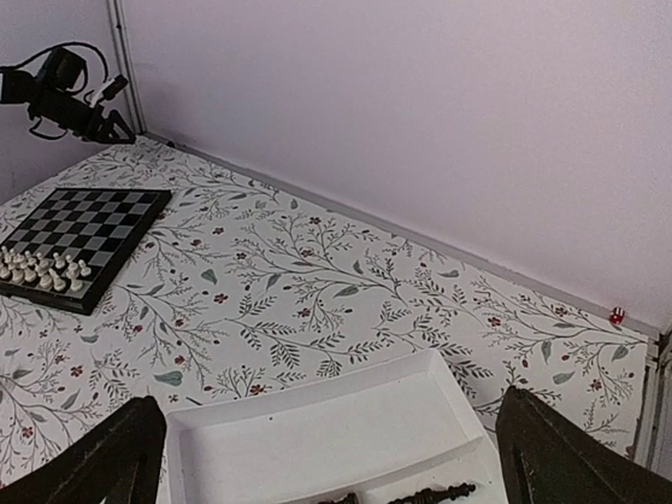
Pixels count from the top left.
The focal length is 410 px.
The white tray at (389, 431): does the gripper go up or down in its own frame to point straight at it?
It's down.
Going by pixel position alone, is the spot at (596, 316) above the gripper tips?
Yes.
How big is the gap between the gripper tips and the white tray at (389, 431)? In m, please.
It's 0.291 m.
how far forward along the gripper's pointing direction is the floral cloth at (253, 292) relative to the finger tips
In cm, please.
Roughly 34.4 cm ahead of the tips.
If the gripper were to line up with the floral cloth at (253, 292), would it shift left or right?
Looks like left.
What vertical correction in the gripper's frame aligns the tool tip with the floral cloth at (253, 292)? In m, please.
It's 0.213 m down.
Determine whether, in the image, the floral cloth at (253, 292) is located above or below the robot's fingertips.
In the image, the floral cloth at (253, 292) is above the robot's fingertips.
